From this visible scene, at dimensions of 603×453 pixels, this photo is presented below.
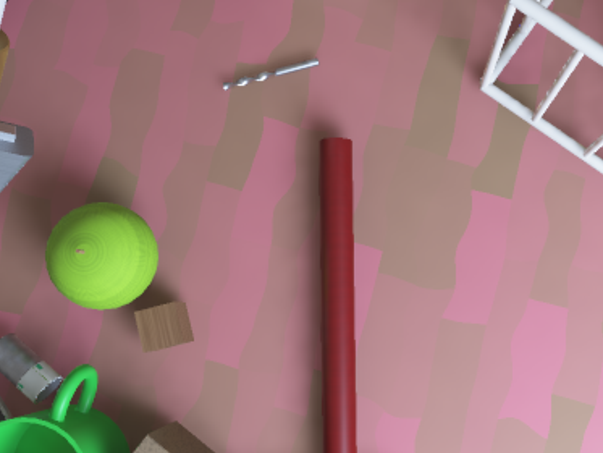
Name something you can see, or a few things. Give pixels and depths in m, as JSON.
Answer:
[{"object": "battery", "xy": [23, 368], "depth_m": 0.605}, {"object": "hammer", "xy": [338, 381], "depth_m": 0.574}]

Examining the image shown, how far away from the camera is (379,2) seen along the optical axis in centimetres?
62.7

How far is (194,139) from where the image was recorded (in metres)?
0.63

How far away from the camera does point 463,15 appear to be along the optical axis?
0.62 metres

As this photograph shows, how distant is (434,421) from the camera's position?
587 millimetres

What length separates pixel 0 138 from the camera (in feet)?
1.73

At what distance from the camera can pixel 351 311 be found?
1.917 feet

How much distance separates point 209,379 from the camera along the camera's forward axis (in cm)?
61.2

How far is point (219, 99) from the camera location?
635 millimetres
